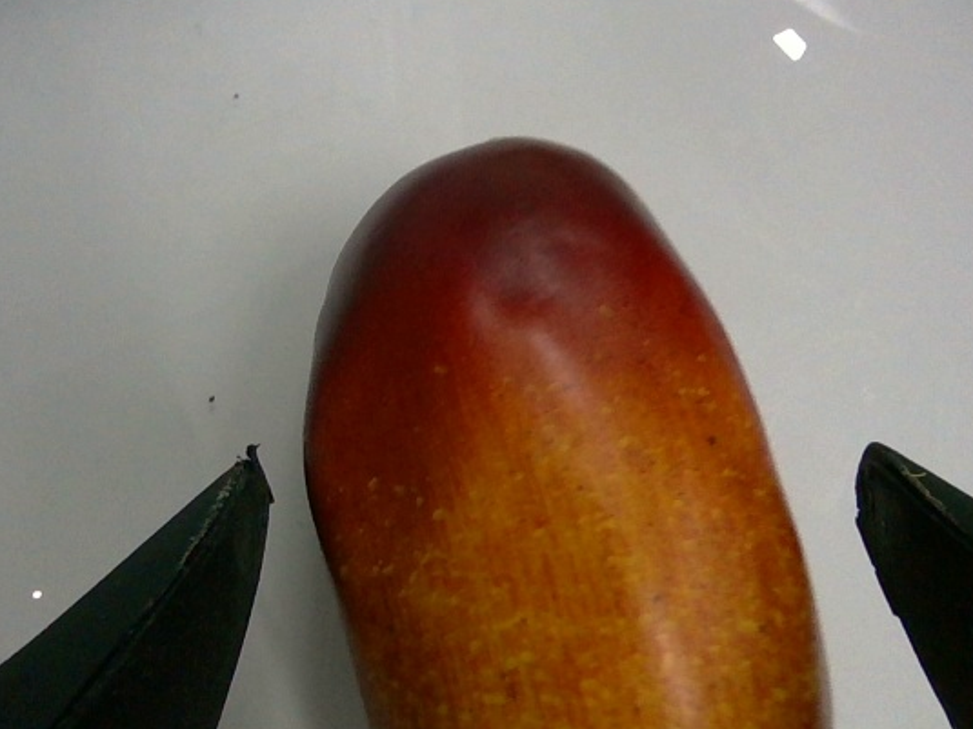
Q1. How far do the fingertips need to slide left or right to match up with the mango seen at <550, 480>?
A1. That's 0.3cm left.

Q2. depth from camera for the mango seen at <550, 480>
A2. The camera is 7.6cm from the mango seen at <550, 480>.

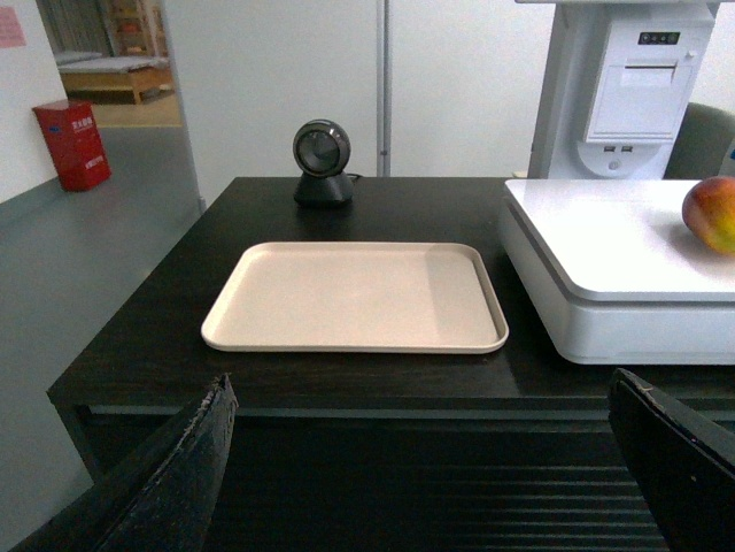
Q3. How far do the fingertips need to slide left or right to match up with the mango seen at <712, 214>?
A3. That's 29.0cm right.

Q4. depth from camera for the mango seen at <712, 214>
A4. The camera is 40.8cm from the mango seen at <712, 214>.

